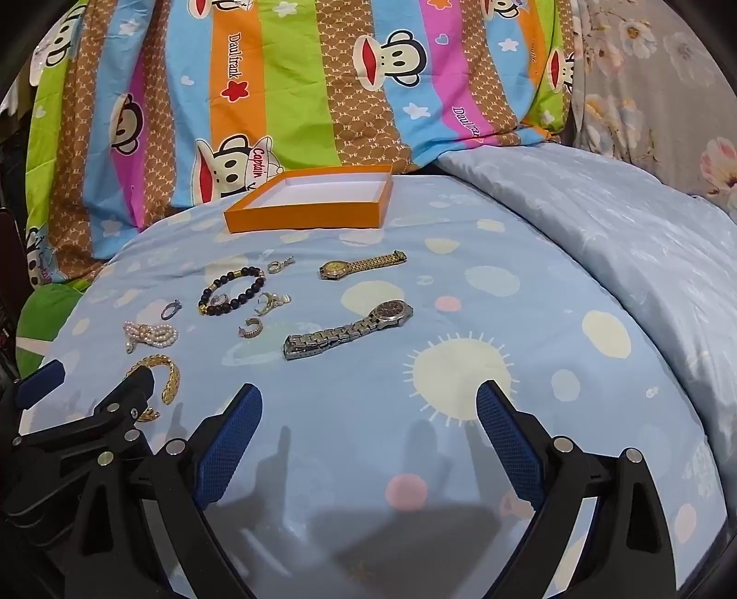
(1) Which of these is closer to the viewer: point (461, 214) or point (243, 487)?
Solution: point (243, 487)
(2) Estimate depth: point (263, 163). Report lengths in cm. No need to be exact. Number only.
Solution: 54
(3) Measure point (461, 214) to point (256, 211), straight line. Report lengths in cm. No need to be exact. Number only.
Solution: 26
(4) Between point (256, 211) and point (273, 404), which is at greater depth?
Solution: point (256, 211)
(5) is point (332, 333) further away than 30 cm from cam
Solution: no
(6) Distance of point (521, 159) from the lens, in cm? No need to be exact. Number only.
Solution: 48
(7) Between point (521, 159) and point (273, 404), how far is it, in cm? No need to be exact. Number only.
Solution: 62
